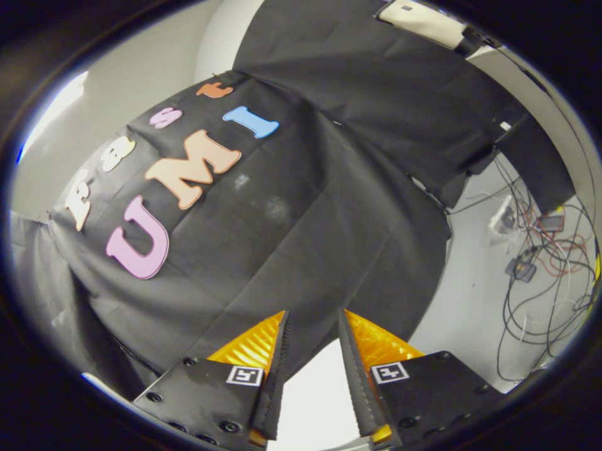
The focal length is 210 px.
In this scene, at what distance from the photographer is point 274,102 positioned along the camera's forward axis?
94.4cm

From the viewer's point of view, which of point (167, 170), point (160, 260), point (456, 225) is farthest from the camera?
point (456, 225)

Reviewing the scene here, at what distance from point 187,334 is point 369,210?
35.81 inches

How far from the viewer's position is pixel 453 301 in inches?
22.02

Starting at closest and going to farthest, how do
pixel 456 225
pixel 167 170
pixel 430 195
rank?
1. pixel 167 170
2. pixel 456 225
3. pixel 430 195

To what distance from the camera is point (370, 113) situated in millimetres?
845

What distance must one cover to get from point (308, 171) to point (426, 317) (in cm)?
87.6

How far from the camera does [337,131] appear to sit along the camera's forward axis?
3.104 feet

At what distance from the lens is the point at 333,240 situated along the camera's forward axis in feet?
2.478

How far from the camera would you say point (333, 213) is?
796 mm

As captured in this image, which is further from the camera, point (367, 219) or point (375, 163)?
point (375, 163)

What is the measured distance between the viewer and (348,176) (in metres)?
0.870

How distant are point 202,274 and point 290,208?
0.423m

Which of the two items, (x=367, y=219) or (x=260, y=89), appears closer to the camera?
(x=367, y=219)

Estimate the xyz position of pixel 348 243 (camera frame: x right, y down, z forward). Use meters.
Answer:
(0.178, 0.080, 0.758)

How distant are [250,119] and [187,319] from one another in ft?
3.357

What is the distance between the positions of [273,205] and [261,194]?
71 millimetres

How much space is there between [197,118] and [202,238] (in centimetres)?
72.2

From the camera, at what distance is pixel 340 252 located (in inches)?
29.23

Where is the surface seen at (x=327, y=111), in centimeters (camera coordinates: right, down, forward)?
(13.0, -73.0, 97.4)

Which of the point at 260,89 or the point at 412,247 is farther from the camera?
the point at 260,89

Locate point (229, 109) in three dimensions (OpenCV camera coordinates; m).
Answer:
(-0.391, -0.703, 0.870)

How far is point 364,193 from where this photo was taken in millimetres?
844
